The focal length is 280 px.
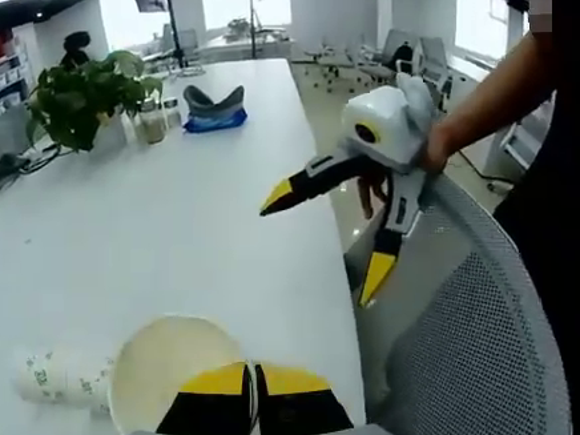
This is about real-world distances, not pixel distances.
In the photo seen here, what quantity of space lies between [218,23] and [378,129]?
508.3 cm

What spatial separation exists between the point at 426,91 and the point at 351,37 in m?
4.823

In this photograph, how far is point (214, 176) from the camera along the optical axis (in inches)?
21.83

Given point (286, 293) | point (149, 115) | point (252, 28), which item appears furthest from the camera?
point (252, 28)

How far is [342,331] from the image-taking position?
1.009 feet

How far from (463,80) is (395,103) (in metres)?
2.720

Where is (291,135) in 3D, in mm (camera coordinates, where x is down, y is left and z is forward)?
(-209, -9, 697)

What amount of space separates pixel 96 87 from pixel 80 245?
1.319 ft

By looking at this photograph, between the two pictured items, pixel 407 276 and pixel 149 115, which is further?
pixel 149 115

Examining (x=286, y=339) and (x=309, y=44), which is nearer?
(x=286, y=339)

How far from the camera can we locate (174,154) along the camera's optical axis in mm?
634

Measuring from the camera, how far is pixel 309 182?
308 mm

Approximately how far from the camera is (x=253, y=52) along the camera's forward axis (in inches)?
107.26

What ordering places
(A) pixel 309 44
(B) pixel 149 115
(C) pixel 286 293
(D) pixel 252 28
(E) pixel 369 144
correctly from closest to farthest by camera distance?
(E) pixel 369 144 < (C) pixel 286 293 < (B) pixel 149 115 < (D) pixel 252 28 < (A) pixel 309 44

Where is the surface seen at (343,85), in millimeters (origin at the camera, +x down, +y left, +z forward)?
(-1950, -852, 3837)

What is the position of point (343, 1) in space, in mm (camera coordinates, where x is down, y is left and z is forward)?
(-3519, -1032, 3585)

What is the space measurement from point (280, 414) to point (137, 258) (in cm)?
38.8

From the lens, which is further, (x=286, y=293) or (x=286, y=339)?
(x=286, y=293)

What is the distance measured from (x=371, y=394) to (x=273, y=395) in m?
0.248

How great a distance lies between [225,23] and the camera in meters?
3.920

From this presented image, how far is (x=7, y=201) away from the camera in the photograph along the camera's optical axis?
521 mm

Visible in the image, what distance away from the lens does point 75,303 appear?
0.309m

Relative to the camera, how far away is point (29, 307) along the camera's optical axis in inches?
11.34
